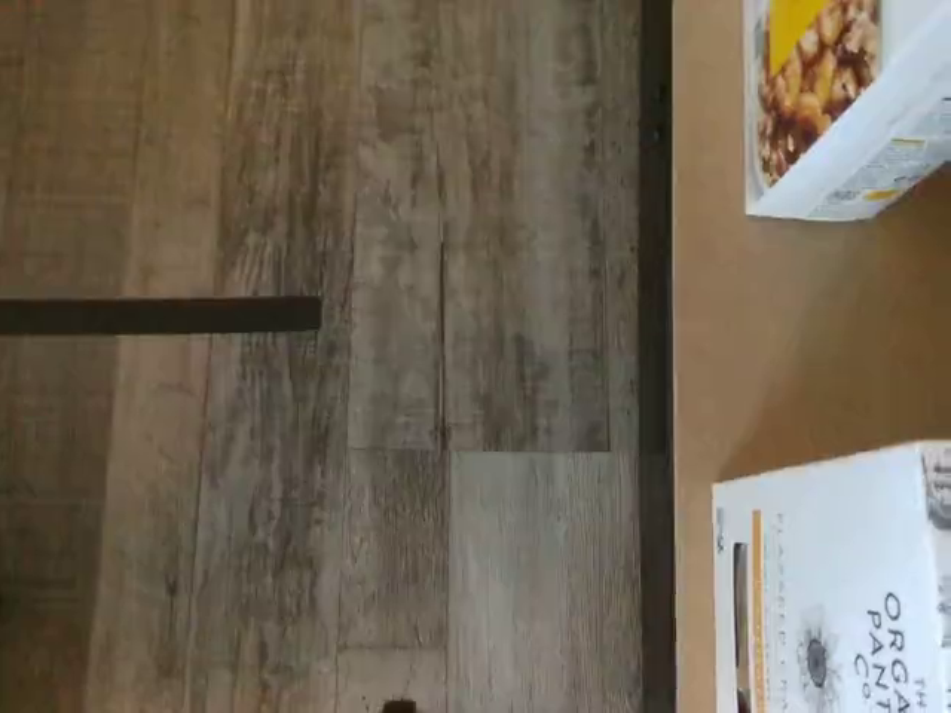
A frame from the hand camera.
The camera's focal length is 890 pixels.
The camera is thirty-nine centimetres above the shelf.
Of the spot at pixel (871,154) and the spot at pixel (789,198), the spot at pixel (871,154) is higher.
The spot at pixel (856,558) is fifteen centimetres above the shelf.
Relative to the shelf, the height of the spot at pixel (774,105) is five centimetres.
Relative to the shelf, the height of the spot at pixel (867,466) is sixteen centimetres.
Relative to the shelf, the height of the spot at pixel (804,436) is zero centimetres.
